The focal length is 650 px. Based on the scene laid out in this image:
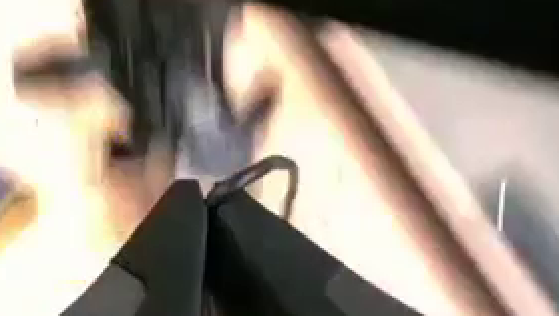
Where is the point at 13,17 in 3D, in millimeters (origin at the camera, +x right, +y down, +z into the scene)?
(-258, -136, 591)

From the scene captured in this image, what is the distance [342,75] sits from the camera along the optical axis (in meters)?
0.625

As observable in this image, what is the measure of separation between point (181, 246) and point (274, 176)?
50.1cm

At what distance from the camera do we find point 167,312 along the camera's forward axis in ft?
0.211

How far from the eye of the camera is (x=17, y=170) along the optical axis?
1.749 ft

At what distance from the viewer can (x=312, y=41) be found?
638 millimetres

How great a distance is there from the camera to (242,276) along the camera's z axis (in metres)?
0.080

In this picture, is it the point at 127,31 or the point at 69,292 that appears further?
the point at 69,292

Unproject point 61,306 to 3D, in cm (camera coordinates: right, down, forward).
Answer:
(-17.3, 11.9, 50.6)

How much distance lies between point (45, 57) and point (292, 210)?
0.906 feet

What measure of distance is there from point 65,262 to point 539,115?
1.318 metres

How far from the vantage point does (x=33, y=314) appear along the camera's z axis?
49.9cm

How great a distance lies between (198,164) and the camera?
21.12 inches

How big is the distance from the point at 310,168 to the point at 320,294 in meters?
0.518

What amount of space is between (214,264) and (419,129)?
535 mm

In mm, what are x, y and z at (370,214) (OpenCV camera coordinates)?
(73, 46, 583)

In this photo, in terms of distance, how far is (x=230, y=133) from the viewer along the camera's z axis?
553 mm

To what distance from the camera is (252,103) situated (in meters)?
0.588

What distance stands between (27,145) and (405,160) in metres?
0.331
